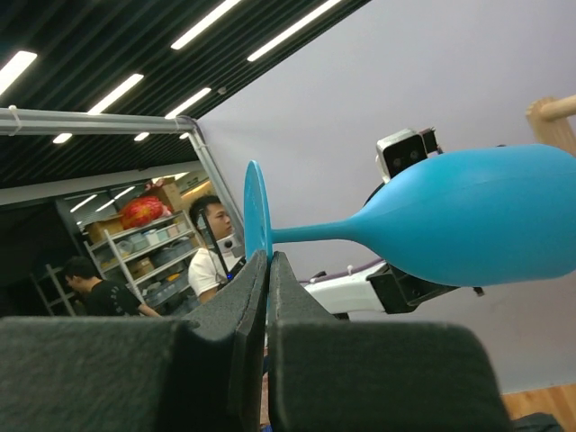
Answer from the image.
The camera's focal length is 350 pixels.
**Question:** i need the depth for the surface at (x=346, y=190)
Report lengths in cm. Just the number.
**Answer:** 87.8

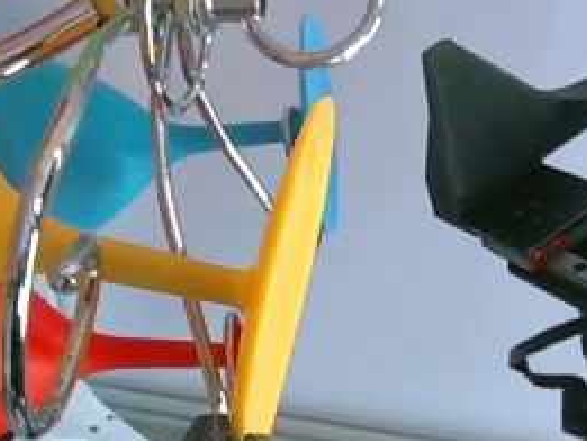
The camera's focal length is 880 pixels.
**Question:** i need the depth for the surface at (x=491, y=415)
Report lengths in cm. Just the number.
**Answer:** 81.7

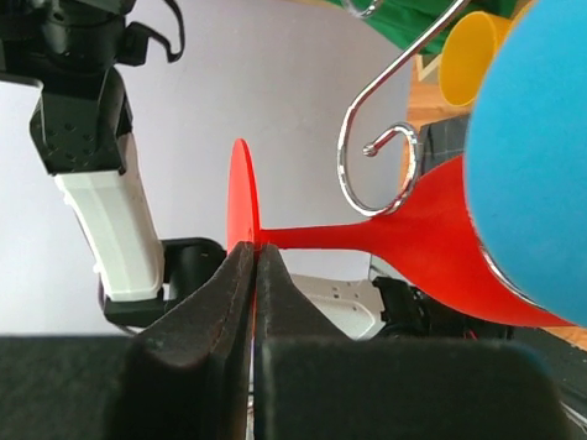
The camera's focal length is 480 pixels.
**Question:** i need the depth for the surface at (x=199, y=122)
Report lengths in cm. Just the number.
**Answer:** 84.8

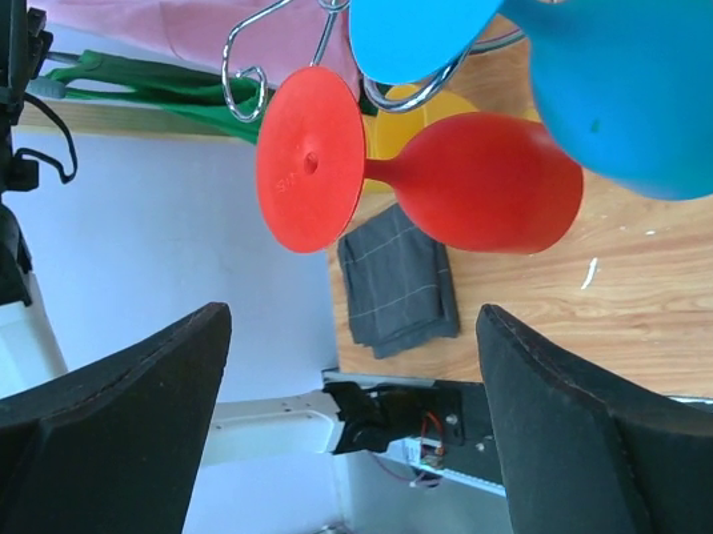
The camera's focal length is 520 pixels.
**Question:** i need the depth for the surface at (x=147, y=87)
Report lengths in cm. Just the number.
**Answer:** 52.2

